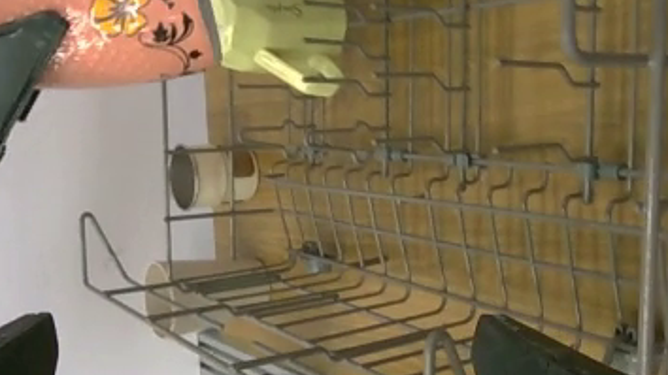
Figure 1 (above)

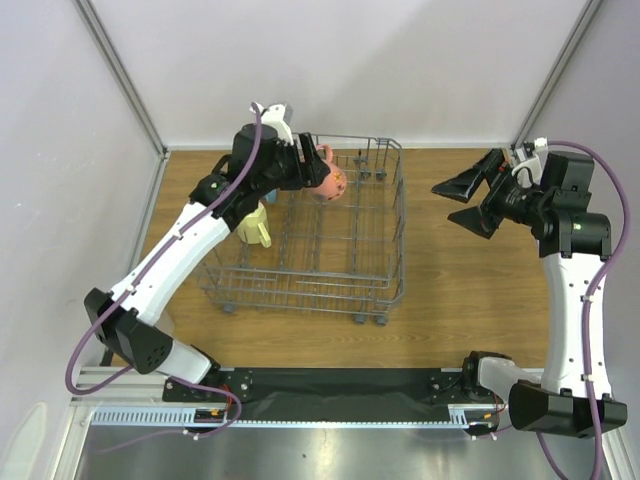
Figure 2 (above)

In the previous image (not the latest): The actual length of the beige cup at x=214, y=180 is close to 107 mm.
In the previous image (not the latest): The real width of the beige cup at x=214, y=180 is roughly 69 mm.
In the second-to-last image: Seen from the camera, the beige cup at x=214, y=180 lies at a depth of 835 mm.
